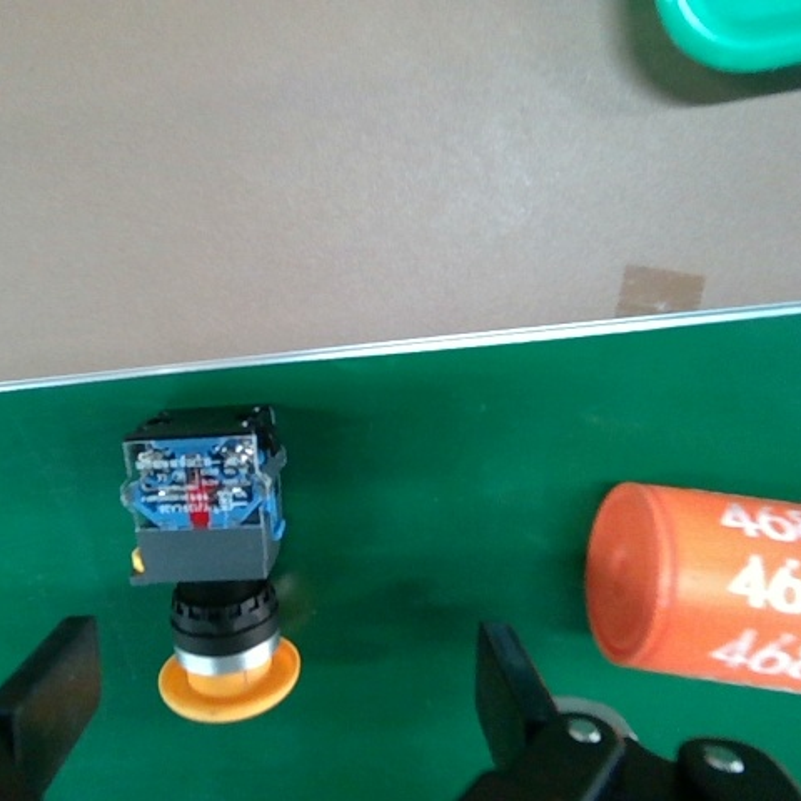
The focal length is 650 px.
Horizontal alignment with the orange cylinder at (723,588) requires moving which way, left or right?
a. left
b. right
b. right
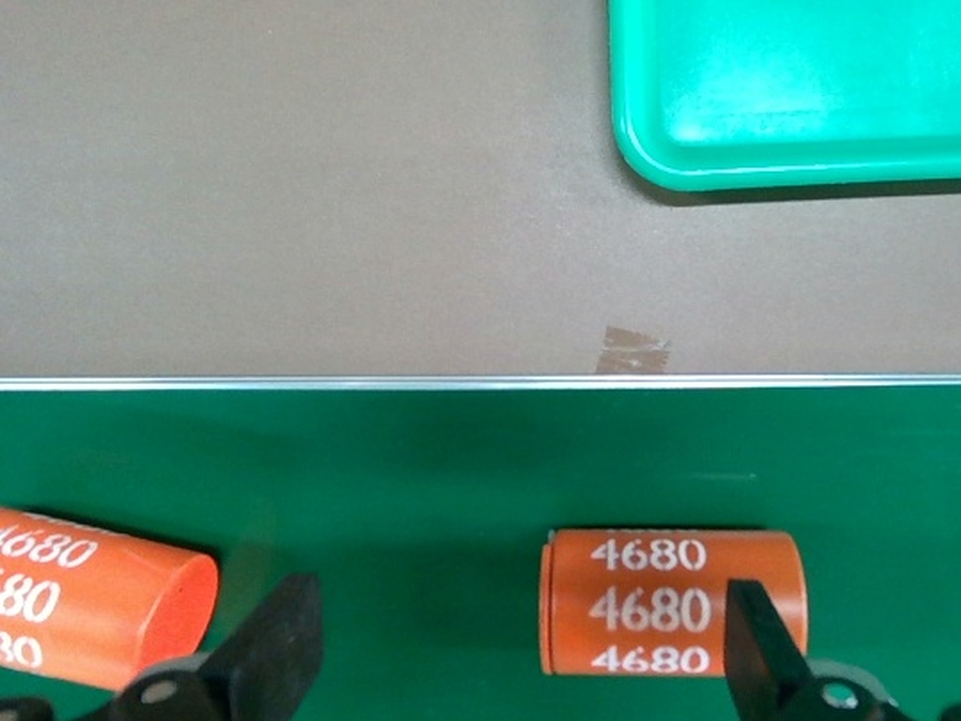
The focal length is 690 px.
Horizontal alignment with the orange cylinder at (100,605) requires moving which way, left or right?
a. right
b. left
b. left
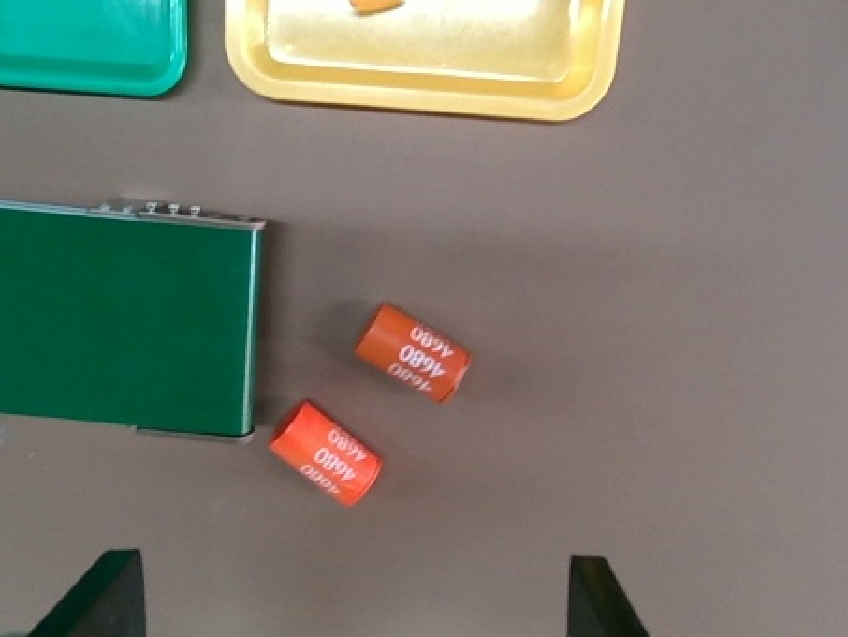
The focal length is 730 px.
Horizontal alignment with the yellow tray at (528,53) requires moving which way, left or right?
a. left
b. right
b. right
